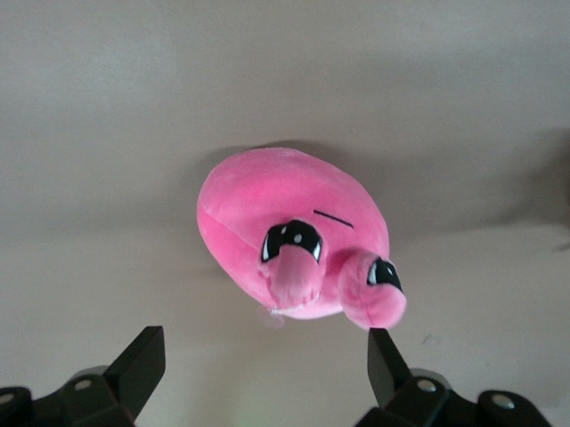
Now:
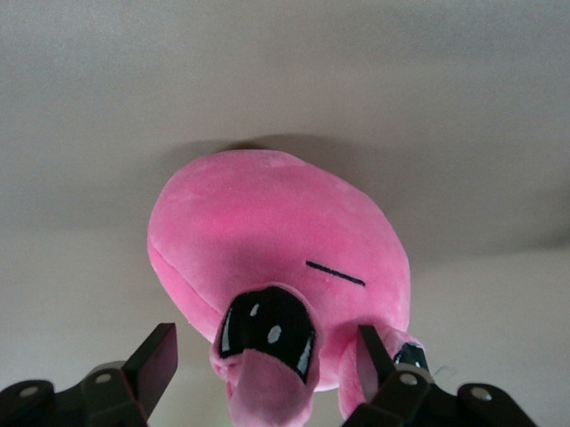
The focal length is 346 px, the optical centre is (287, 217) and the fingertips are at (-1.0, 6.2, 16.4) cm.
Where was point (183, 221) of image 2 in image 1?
[229, 191]
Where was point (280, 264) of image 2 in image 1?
[297, 212]
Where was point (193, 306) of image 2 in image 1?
[236, 249]
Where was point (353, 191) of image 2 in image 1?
[342, 173]
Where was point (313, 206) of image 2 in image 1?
[315, 177]
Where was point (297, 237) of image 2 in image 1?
[306, 195]
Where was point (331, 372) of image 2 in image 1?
[333, 286]
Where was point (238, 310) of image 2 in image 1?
[273, 232]
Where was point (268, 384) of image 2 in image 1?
[296, 260]
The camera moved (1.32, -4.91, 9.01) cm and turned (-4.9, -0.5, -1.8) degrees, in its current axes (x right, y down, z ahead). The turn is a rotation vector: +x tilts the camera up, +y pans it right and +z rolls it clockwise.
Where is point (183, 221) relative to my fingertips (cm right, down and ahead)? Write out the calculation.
Same point in image 1: (229, 191)
Lens distortion: small
Corrected for the turn = (229, 191) rotated by (4.9, 0.5, 1.8) degrees = (233, 159)
Disparity in y = 159 - 221 = -62 px
Pixels from centre = 159 - 217 = -58 px
Depth = (focal length * move down - pixels from centre * move ahead) / disparity = (346 * (-4.91) - (-58) * 9.01) / (-62) = (-1698.86 - (-522.58)) / (-62) = -1176.28 / (-62) = 19.0 cm
Right of the camera = (x - centre x) * depth / focal length = (183 - 287) * 19.0 / 346 = -5.7 cm
Down from the camera = (y - centre y) * depth / focal length = (221 - 217) * 19.0 / 346 = 0.2 cm
From the fingertips = (right, down, depth) - fingertips = (-5.7, 0.2, 19.0) - (-1.0, 6.2, 16.4) = (-4.7, -6.0, 2.6) cm
Between the fingers? no
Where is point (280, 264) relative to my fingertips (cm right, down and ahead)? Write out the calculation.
Same point in image 1: (297, 212)
Lens distortion: small
Corrected for the turn = (297, 212) rotated by (4.9, 0.5, 1.8) degrees = (301, 183)
Disparity in y = 183 - 264 = -81 px
Pixels from centre = 183 - 217 = -34 px
Depth = (focal length * move down - pixels from centre * move ahead) / disparity = (346 * (-4.91) - (-34) * 9.01) / (-81) = (-1698.86 - (-306.34)) / (-81) = -1392.52 / (-81) = 17.2 cm
Right of the camera = (x - centre x) * depth / focal length = (280 - 287) * 17.2 / 346 = -0.3 cm
Down from the camera = (y - centre y) * depth / focal length = (264 - 217) * 17.2 / 346 = 2.3 cm
From the fingertips = (right, down, depth) - fingertips = (-0.3, 2.3, 17.2) - (-1.0, 6.2, 16.4) = (0.7, -3.9, 0.8) cm
Between the fingers? no
